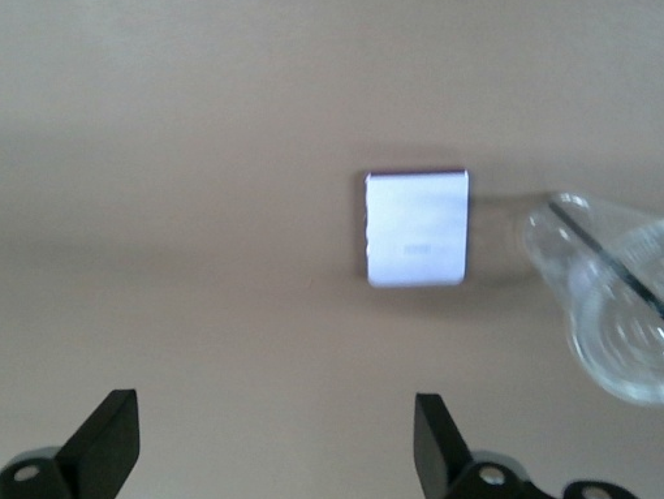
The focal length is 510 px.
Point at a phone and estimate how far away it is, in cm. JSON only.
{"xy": [417, 209], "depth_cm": 37.4}
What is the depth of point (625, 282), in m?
0.247
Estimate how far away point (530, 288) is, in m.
0.398
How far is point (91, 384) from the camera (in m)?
0.449
